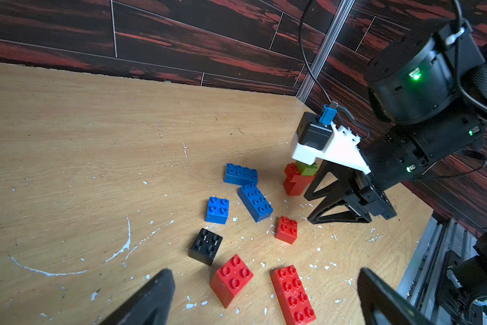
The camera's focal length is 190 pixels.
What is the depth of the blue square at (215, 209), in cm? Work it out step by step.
Real size ≈ 3.2 cm
Opposite edges: (207, 208), (228, 211)
Size in the image = sqrt((228 - 207)^2 + (211 - 208)^2) = 21 px
Distance from the camera = focal length * real size / size in the image = 190 * 3.2 / 21 = 29.0 cm
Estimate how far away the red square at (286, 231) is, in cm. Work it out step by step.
Real size ≈ 3.4 cm
Opposite edges: (283, 240), (291, 220)
Size in the image = sqrt((291 - 283)^2 + (240 - 220)^2) = 22 px
Distance from the camera = focal length * real size / size in the image = 190 * 3.4 / 22 = 29.4 cm
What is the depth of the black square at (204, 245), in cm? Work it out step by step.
Real size ≈ 3.1 cm
Opposite edges: (194, 241), (216, 251)
Size in the image = sqrt((216 - 194)^2 + (251 - 241)^2) = 24 px
Distance from the camera = focal length * real size / size in the image = 190 * 3.1 / 24 = 24.5 cm
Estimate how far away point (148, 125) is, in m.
0.39
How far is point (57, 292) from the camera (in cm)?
17.8
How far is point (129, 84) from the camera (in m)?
0.47
